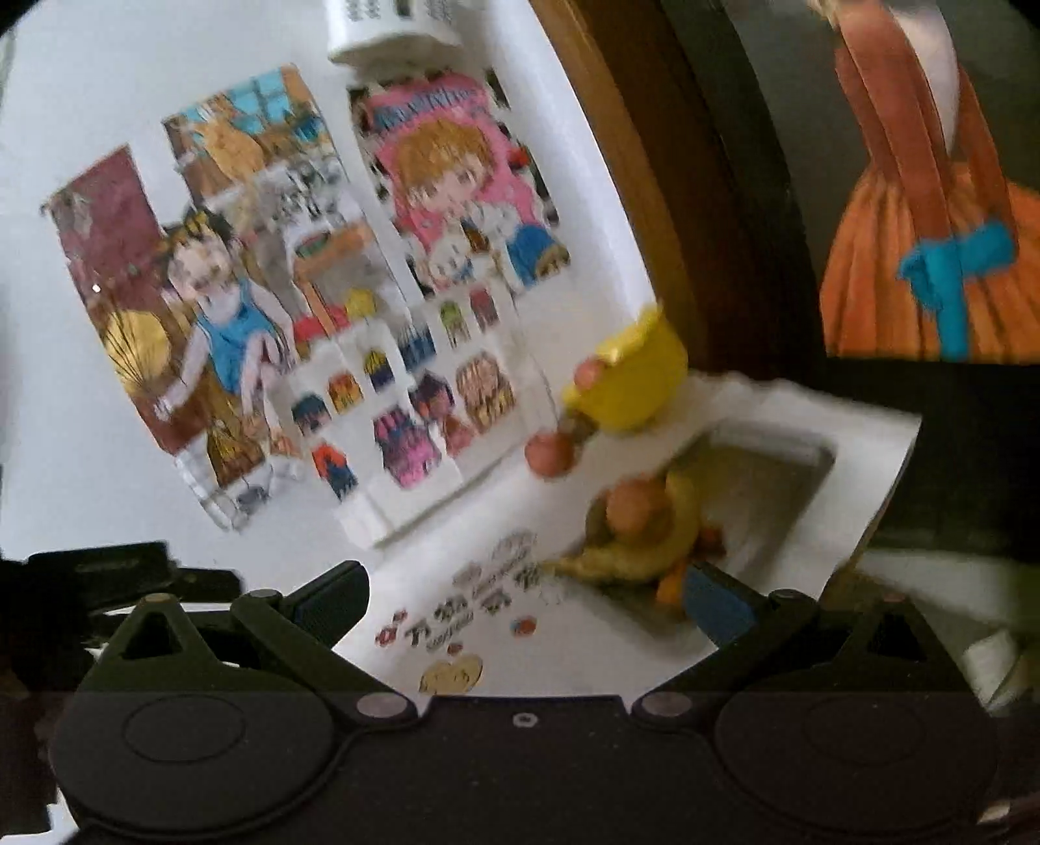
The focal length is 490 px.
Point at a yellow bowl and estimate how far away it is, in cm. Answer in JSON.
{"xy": [644, 359], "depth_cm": 60.4}
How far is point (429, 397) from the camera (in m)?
0.651
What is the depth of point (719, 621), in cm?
10.3
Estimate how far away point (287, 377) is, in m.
0.544
